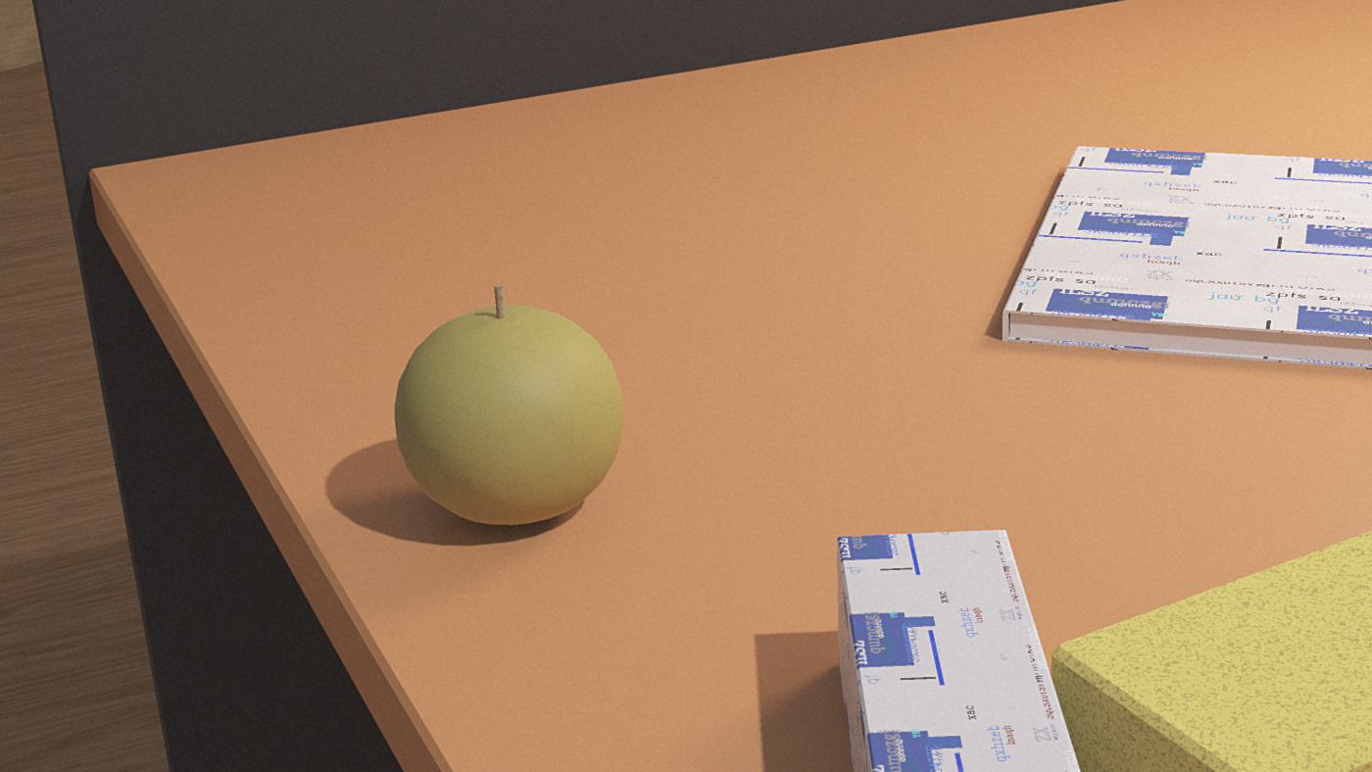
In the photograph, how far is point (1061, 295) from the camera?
749mm

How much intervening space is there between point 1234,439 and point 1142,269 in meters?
0.12

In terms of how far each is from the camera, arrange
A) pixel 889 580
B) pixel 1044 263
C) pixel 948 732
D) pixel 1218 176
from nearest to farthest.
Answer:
pixel 948 732 < pixel 889 580 < pixel 1044 263 < pixel 1218 176

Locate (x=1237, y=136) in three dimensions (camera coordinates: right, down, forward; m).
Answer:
(0.258, -0.117, 0.952)

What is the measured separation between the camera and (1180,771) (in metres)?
0.45

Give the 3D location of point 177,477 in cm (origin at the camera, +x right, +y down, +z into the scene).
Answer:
(-26.6, 4.8, 106.3)

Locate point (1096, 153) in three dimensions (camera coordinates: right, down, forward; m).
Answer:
(0.182, -0.103, 0.900)

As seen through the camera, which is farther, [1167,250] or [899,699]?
[1167,250]

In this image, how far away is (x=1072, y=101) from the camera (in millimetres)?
1016

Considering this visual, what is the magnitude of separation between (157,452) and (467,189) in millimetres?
246

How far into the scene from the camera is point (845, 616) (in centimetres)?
50.9

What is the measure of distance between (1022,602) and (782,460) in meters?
0.17

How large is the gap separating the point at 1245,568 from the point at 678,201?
1.256 feet

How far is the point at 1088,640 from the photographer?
48.3cm

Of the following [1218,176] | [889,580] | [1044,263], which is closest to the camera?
[889,580]

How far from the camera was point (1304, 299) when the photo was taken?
2.413ft

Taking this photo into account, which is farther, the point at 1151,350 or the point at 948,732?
the point at 1151,350

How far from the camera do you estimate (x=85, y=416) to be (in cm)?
231.6

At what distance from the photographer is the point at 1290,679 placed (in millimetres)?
464

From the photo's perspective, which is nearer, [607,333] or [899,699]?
[899,699]

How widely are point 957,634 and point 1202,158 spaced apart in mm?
461

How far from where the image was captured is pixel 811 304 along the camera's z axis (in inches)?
30.91

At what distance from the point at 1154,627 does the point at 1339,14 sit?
0.76 meters
